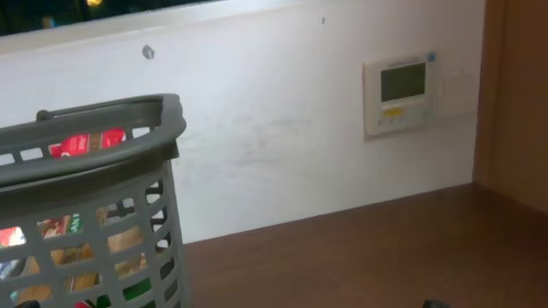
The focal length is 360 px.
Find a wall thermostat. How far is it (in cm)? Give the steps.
Location: (399, 80)
Edge pixels: (363, 99), (433, 88)
Apparent size = sqrt((433 - 363)^2 + (99 - 88)^2) = 71 px
True size ≈ 12.5 cm
Depth = focal length * true size / apparent size = 360 * 12.5 / 71 = 63.4 cm
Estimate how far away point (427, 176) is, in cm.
68.2
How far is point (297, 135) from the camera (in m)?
0.616
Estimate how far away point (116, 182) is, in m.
0.226
